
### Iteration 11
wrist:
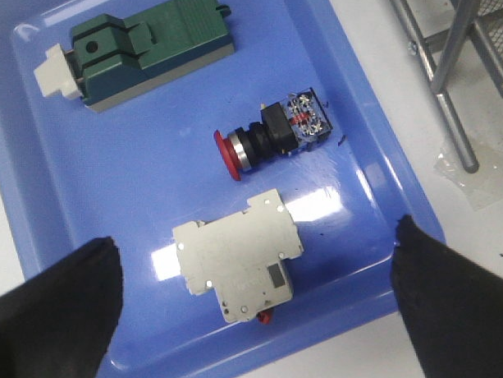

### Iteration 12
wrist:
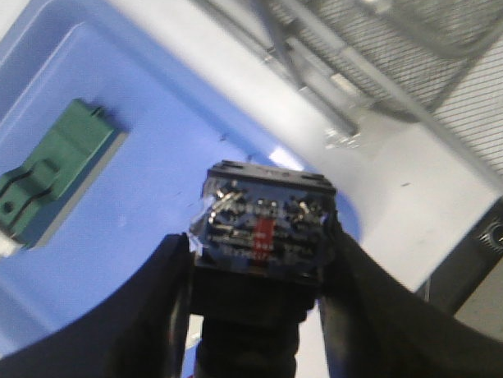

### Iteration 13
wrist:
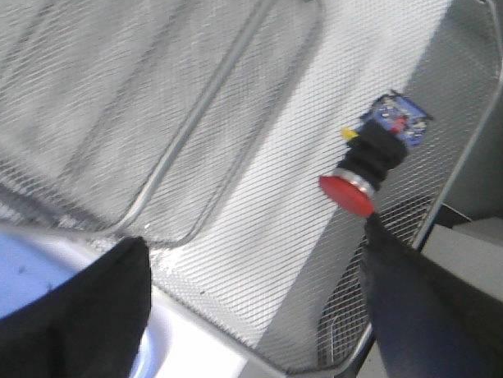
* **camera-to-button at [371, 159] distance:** 24.4 centimetres
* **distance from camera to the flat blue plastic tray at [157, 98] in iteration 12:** 34.0 centimetres
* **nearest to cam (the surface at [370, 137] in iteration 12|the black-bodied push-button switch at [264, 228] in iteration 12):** the black-bodied push-button switch at [264, 228] in iteration 12
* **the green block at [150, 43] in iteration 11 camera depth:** 28.2 centimetres
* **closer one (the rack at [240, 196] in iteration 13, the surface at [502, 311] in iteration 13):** the surface at [502, 311] in iteration 13
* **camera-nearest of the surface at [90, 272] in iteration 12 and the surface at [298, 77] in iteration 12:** the surface at [298, 77] in iteration 12
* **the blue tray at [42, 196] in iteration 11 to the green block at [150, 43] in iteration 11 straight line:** 13.6 centimetres
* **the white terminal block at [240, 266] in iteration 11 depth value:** 25.1 centimetres
